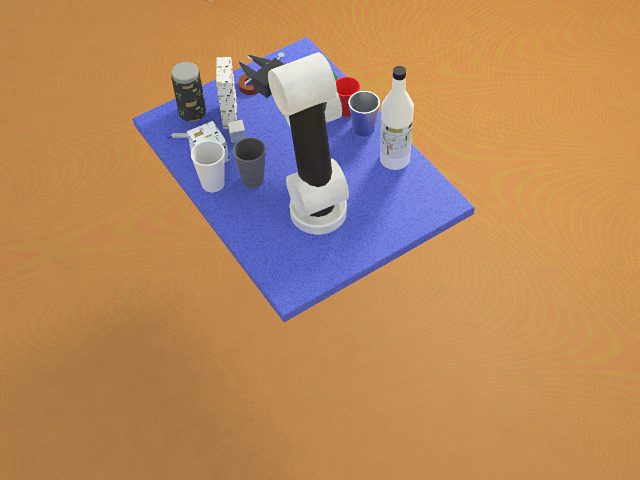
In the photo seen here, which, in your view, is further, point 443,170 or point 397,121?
point 443,170

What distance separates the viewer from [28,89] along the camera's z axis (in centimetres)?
373.7

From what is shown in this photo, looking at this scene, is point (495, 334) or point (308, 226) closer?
point (308, 226)

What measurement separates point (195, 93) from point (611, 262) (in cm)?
150.8

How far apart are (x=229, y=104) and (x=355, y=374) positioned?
3.135 feet

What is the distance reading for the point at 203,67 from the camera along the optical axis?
378.3 cm

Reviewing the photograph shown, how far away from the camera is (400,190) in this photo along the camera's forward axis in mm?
2411

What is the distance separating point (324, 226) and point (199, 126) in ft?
1.40

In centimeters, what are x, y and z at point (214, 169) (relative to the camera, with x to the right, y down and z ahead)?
(-25.1, -16.8, 234.4)

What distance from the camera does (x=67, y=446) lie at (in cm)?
285.4

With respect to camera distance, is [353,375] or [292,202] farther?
[353,375]

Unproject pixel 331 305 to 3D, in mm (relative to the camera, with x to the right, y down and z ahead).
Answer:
(36, 208, 3119)

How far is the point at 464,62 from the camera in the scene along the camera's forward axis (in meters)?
3.76

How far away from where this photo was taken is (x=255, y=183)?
2.41 meters

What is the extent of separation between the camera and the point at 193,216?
3.35 metres

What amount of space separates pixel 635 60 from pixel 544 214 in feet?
2.82

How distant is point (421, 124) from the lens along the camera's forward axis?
3.58 metres
